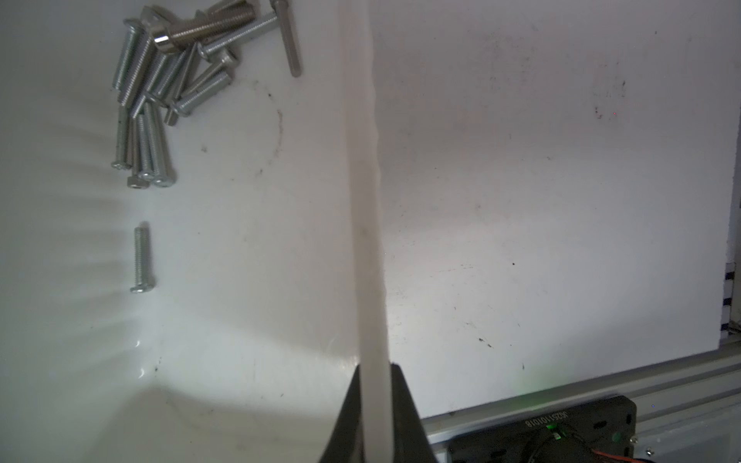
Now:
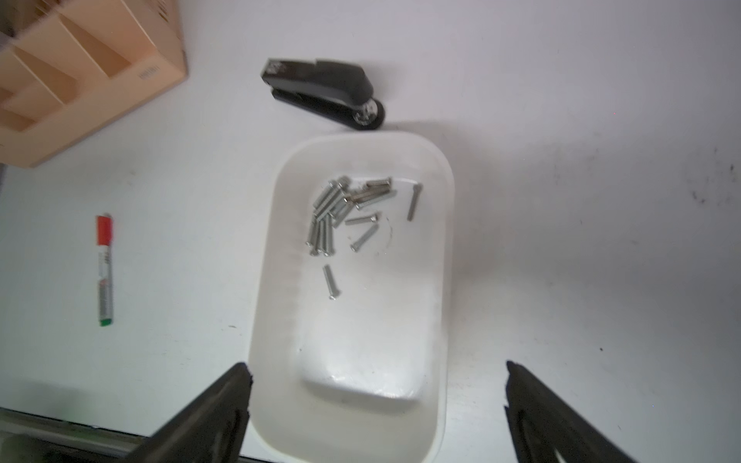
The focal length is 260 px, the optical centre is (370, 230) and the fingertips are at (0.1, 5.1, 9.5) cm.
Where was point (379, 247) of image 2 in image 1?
[262, 157]
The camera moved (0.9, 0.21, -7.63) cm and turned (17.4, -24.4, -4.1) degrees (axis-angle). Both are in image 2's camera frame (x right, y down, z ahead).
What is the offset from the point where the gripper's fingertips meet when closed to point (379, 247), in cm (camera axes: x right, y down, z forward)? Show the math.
In image 1: (262, 157)
Lens distortion: small
Corrected for the turn = (262, 157) rotated by (-17.4, 24.4, 4.1) degrees = (383, 238)
Disparity in y = 238 − 247 = -9 px, too small to triangulate
Estimated depth ≈ 26.7 cm
Right of the camera = (x − centre x) × depth / focal length = (379 − 370) × 26.7 / 260 = 0.9 cm
Down from the camera = (y − centre y) × depth / focal length = (247 − 230) × 26.7 / 260 = 1.7 cm
From the fingertips = (right, down, depth) − fingertips = (0.9, 1.7, 26.7) − (0.1, 5.1, 9.5) = (0.8, -3.4, 17.2) cm
Between the fingers? no
